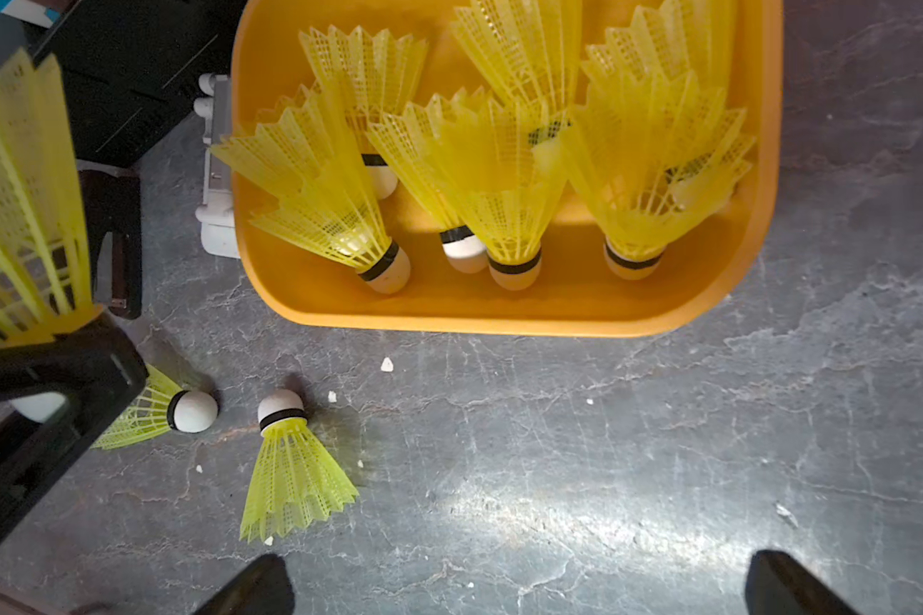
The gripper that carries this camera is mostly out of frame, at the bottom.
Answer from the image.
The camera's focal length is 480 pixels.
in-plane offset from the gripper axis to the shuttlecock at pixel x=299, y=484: 13.2 centimetres to the left / 12.7 centimetres down
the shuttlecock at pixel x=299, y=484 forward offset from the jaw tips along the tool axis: 15.0 centimetres
